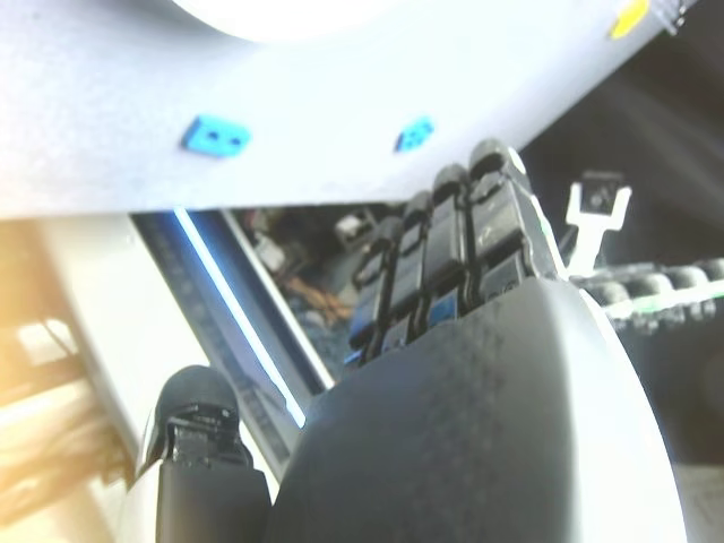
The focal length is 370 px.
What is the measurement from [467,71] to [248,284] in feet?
1.421

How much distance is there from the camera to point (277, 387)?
1.756 ft

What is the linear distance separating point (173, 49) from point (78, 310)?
0.437 metres

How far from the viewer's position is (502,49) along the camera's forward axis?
0.409 meters

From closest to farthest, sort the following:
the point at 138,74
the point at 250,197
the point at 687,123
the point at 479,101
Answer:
1. the point at 138,74
2. the point at 250,197
3. the point at 479,101
4. the point at 687,123

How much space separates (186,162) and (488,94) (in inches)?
15.18

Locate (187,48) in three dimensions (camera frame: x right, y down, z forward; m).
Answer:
(-0.115, -0.138, 0.211)

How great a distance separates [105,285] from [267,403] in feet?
0.886

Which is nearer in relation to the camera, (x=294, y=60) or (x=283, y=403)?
(x=294, y=60)

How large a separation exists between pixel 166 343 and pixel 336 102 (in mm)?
381

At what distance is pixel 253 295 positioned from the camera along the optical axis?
23.43 inches

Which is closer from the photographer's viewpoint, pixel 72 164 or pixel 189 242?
pixel 72 164

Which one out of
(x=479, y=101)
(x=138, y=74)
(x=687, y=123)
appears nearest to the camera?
(x=138, y=74)

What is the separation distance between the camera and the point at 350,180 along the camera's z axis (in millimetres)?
475

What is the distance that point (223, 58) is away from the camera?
9.05 inches

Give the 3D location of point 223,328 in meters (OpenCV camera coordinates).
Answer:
(-0.232, 0.056, 0.527)

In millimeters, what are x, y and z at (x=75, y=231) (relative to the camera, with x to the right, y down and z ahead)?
(-429, -79, 505)

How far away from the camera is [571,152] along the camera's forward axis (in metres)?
0.823

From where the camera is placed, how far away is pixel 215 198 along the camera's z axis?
0.348m

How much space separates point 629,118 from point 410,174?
522 millimetres

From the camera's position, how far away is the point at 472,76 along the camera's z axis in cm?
42.1

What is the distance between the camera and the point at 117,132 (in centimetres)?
23.1

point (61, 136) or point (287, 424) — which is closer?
point (61, 136)
